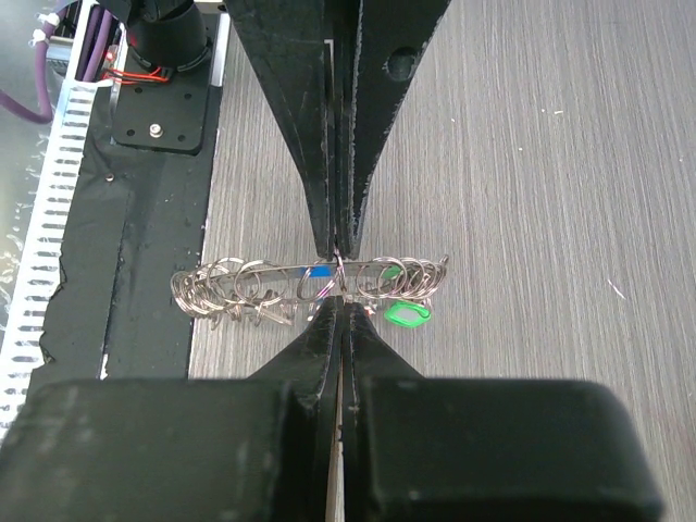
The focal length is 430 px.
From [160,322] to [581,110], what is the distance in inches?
17.72

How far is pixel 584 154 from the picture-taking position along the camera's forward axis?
0.42 m

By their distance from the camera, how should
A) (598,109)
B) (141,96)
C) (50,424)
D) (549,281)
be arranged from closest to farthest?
(50,424) → (141,96) → (549,281) → (598,109)

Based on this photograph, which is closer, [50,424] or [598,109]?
[50,424]

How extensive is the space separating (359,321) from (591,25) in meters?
0.52

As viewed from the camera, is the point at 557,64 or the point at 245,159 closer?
the point at 245,159

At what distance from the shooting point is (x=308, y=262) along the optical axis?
0.35m

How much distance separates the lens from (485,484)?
0.03 meters

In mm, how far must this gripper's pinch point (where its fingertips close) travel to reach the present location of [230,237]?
222

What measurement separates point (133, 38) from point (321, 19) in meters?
0.31

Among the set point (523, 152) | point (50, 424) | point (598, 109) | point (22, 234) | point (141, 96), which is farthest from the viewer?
point (598, 109)

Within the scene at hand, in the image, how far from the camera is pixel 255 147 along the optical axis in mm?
370

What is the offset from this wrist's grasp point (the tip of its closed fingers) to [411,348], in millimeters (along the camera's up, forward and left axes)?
(-54, 197, -53)

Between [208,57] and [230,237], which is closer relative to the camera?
[230,237]

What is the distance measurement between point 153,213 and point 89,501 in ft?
1.13

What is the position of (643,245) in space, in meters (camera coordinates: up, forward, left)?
(0.015, 0.411, -0.286)

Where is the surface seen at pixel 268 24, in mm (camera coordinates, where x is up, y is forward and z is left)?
(50, 89, 17)

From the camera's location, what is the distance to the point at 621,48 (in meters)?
0.47

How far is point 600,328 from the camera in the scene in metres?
0.38

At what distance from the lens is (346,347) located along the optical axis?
100 mm

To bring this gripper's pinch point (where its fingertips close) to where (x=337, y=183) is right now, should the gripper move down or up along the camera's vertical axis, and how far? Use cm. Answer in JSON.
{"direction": "up", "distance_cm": 4.2}

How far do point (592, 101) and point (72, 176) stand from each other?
19.63 inches

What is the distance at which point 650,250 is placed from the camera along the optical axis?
410mm

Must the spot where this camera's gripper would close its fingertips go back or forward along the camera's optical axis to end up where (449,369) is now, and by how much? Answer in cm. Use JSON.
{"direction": "forward", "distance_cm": 19.8}

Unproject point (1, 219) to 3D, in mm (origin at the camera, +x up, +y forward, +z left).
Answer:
(31, 319, 263)

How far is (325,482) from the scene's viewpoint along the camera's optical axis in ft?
0.23
